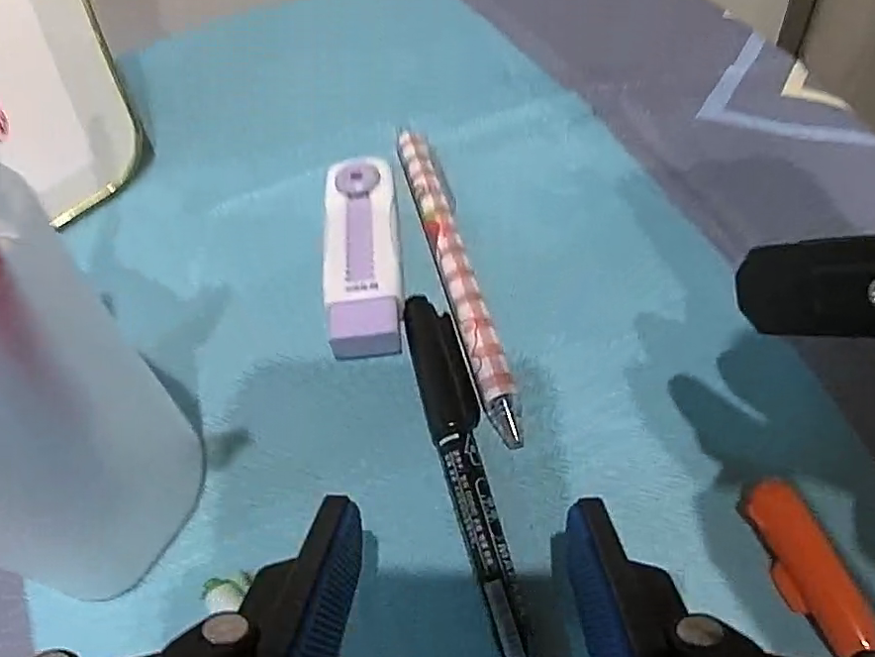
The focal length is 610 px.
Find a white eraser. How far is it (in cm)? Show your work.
Position in the image: (362, 274)
Endpoints: (324, 259), (400, 255)
Size in the image = sqrt((400 - 324)^2 + (259 - 255)^2) = 76 px
Actual size: about 2.3 cm
Depth = focal length * actual size / size in the image = 610 * 2.3 / 76 = 18.5 cm
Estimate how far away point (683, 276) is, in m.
0.19
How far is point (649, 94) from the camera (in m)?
0.25
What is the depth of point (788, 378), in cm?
17.2
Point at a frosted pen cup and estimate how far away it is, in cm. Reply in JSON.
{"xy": [33, 445], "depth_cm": 9.0}
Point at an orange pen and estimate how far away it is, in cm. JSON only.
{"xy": [814, 579], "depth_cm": 12.8}
